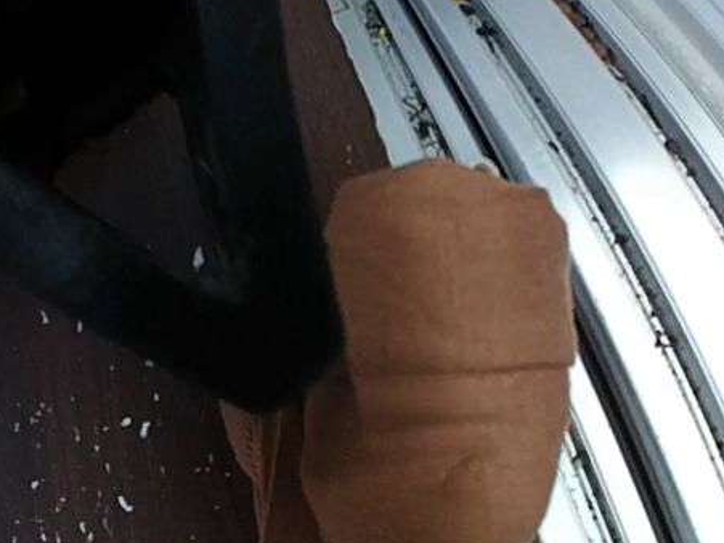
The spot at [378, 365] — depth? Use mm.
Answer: 79 mm
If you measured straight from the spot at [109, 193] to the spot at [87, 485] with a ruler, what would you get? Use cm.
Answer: 10.6 cm
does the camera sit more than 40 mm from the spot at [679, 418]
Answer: Yes
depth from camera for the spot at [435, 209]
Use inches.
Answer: 3.2 in
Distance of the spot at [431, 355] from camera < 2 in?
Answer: No
